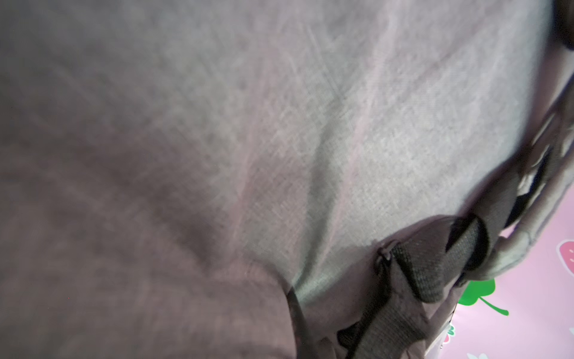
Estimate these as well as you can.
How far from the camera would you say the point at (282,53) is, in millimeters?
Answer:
50 millimeters.
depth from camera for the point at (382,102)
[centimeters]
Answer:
6.4 centimeters.
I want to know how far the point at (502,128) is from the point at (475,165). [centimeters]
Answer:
1.9 centimeters.
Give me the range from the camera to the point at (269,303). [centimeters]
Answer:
8.1 centimeters.
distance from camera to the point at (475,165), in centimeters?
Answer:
9.2 centimeters.
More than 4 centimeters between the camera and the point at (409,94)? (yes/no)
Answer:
Yes.
